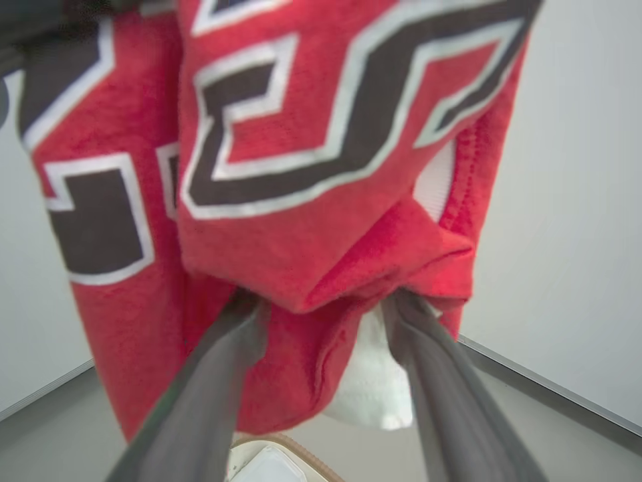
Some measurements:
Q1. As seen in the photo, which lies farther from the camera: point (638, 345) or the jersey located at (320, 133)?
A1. Point (638, 345).

